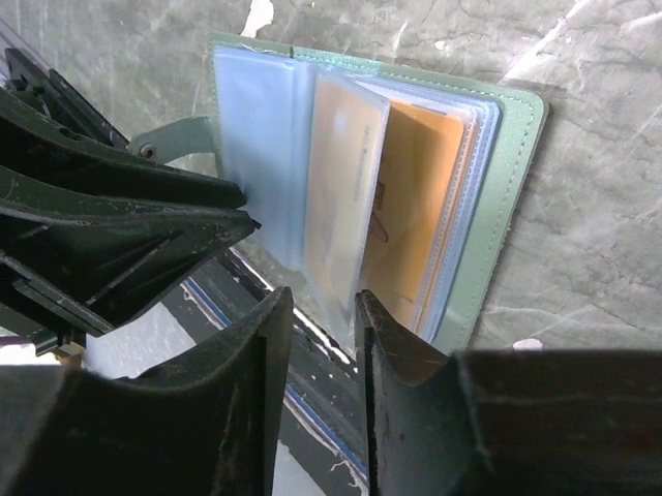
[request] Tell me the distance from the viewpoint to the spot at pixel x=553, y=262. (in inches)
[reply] Approx. 5.1in
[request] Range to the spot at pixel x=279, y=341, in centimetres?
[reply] Approx. 11.7cm
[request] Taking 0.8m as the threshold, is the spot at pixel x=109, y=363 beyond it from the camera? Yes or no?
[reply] No
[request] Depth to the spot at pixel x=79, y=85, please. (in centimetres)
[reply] Approx. 33.1cm
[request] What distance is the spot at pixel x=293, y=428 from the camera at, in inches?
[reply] Approx. 10.4in
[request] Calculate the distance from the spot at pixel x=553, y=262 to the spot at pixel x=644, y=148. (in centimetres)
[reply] Approx. 4.1cm
